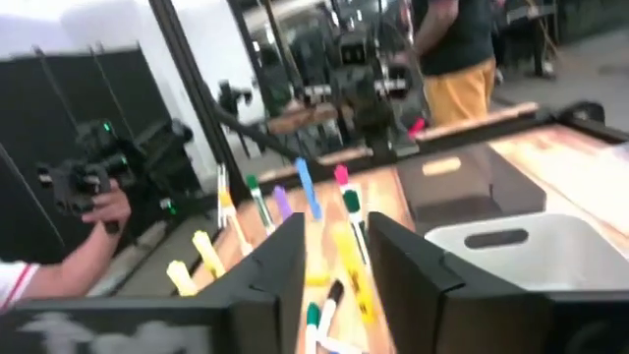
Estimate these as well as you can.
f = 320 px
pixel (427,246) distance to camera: 8.2 centimetres.
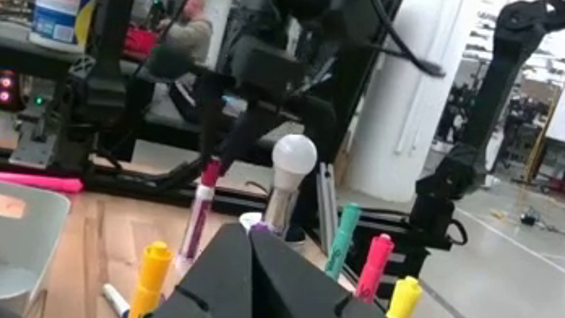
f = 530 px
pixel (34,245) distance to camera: 43.7 centimetres.
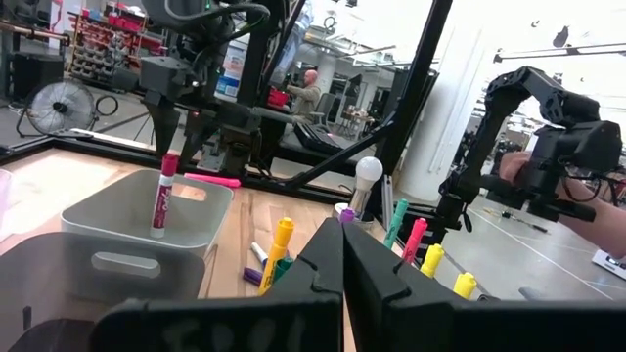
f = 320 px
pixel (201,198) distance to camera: 46.7 centimetres.
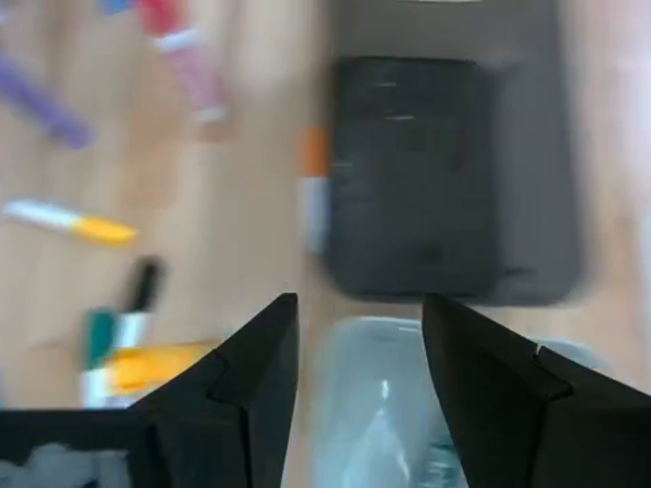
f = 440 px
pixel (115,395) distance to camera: 27.0 centimetres.
